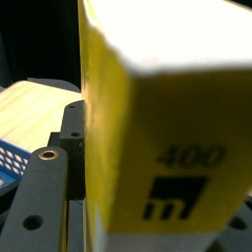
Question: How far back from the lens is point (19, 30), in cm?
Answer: Point (19, 30) sits about 133.2 centimetres away.

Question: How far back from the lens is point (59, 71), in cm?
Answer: Point (59, 71) sits about 145.4 centimetres away.

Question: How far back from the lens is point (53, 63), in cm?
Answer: Point (53, 63) sits about 144.0 centimetres away.

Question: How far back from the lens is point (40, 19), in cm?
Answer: Point (40, 19) sits about 127.9 centimetres away.

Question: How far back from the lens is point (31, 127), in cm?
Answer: Point (31, 127) sits about 46.4 centimetres away.

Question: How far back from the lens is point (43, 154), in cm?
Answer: Point (43, 154) sits about 7.5 centimetres away.

